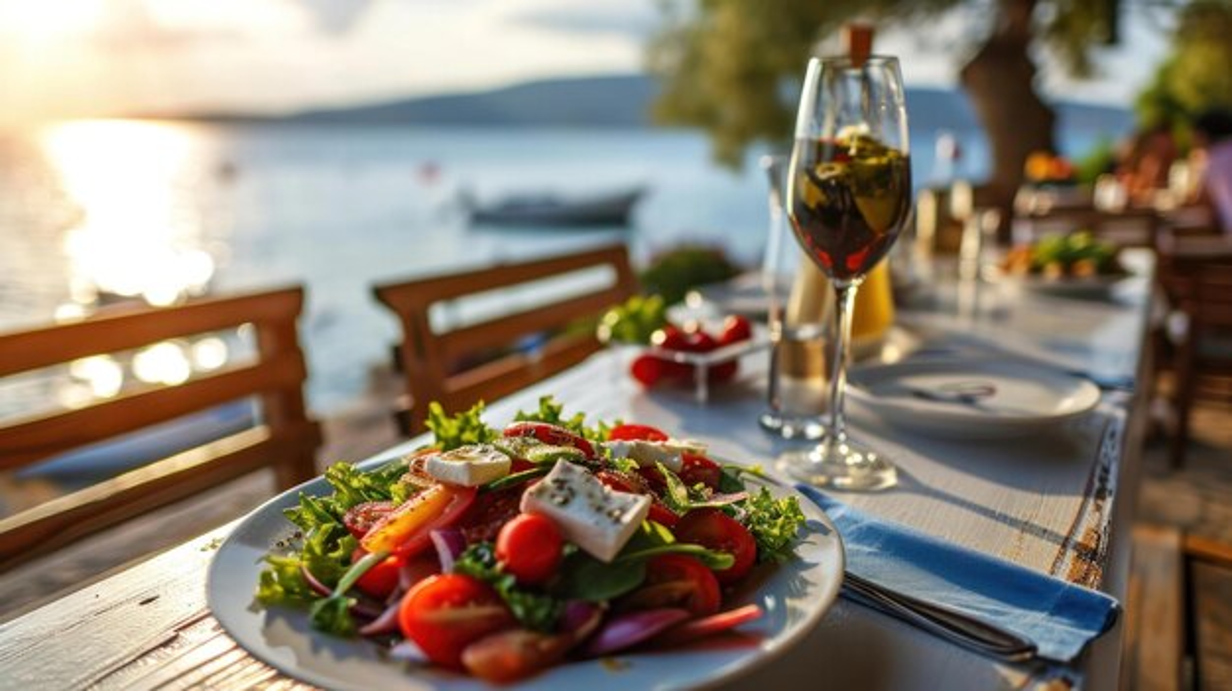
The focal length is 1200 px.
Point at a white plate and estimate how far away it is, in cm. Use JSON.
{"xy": [971, 396], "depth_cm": 83.2}
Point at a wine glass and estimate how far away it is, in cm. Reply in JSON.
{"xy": [847, 225], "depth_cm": 67.8}
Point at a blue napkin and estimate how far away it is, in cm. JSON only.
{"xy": [971, 583], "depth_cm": 54.6}
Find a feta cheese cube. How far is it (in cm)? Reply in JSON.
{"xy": [587, 508], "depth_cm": 46.3}
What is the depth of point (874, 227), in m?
0.676
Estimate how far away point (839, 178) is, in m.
0.672
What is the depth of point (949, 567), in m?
0.558
